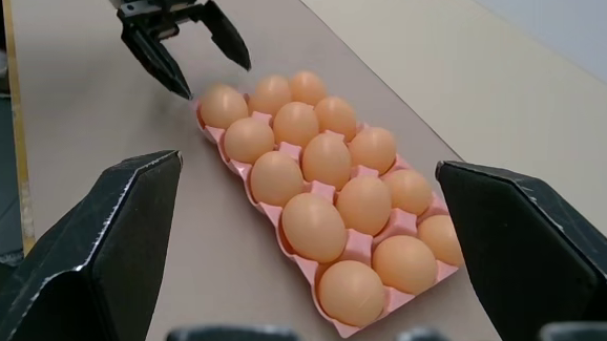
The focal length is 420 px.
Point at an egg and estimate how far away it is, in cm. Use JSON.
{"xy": [404, 261], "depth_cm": 26.5}
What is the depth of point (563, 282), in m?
0.062
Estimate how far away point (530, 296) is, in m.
0.068
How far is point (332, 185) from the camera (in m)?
0.312
